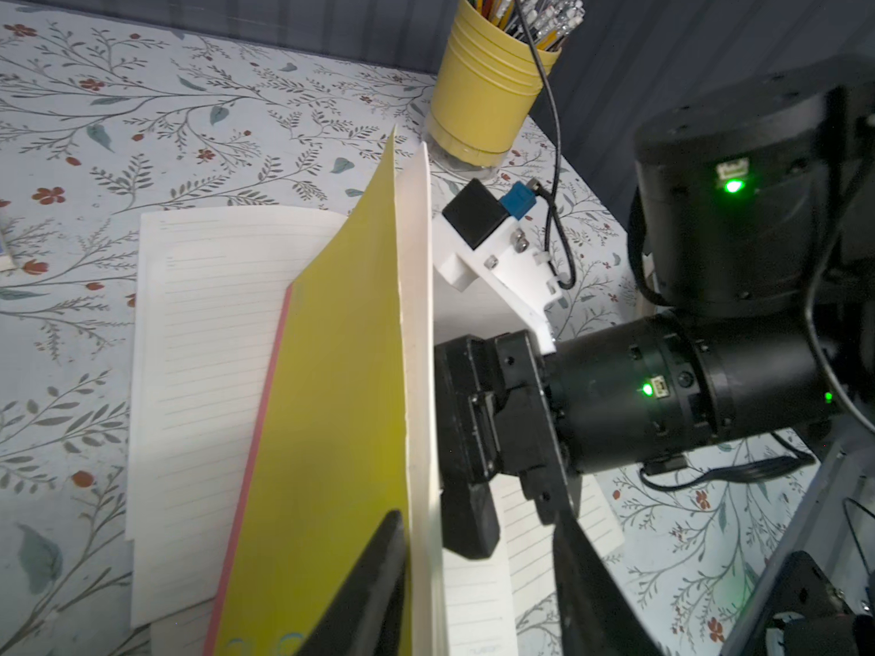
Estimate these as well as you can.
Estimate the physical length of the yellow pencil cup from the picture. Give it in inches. Roughly 6.4 inches at its longest.
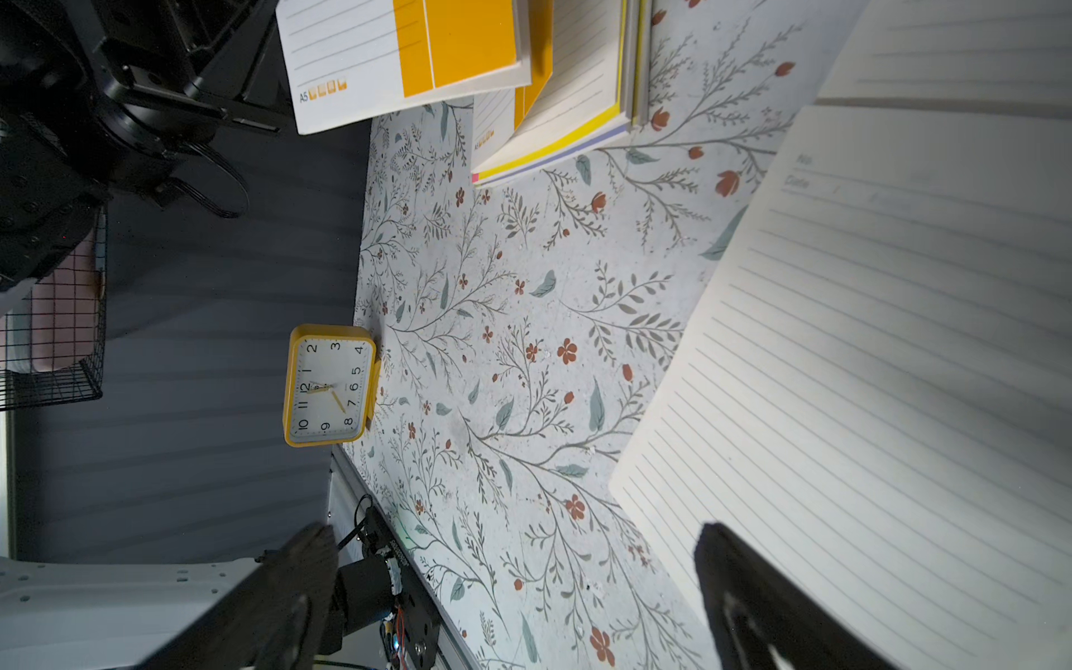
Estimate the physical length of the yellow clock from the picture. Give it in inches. Roughly 6.1 inches at its longest.
